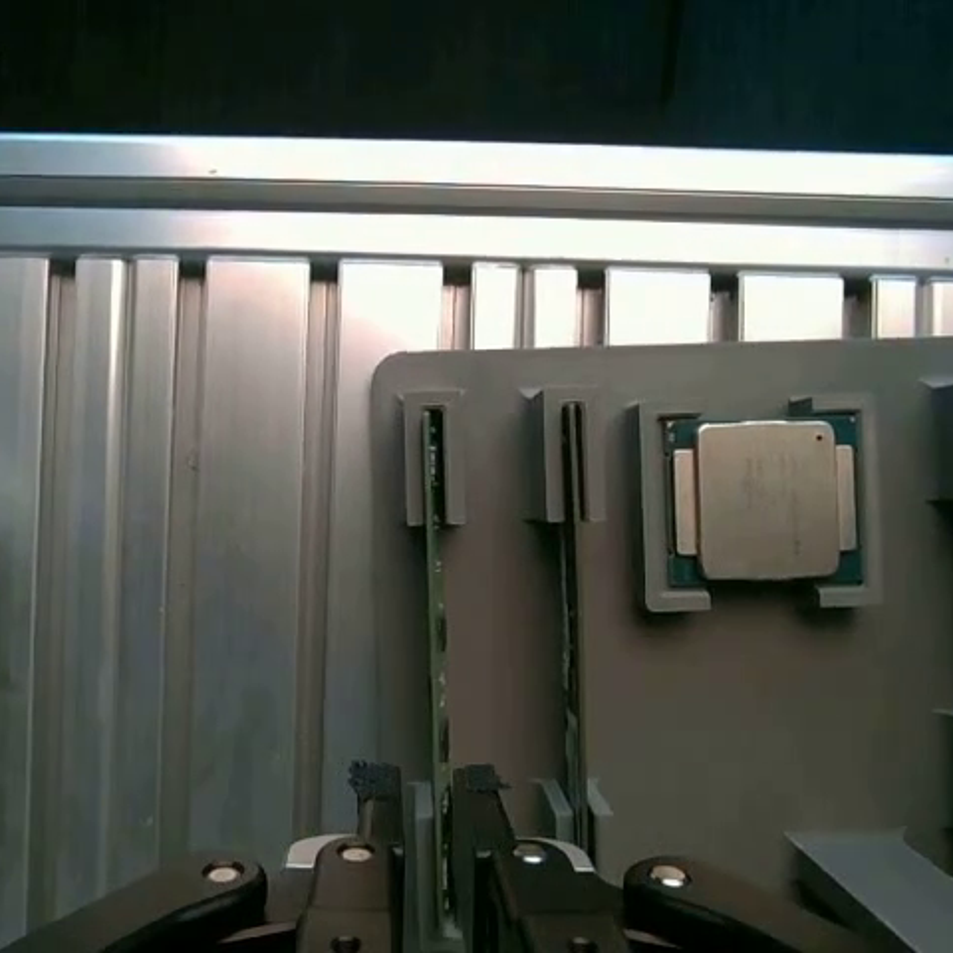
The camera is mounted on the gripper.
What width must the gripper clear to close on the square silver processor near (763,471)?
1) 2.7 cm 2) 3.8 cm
2
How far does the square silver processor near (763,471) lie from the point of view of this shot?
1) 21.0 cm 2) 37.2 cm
1
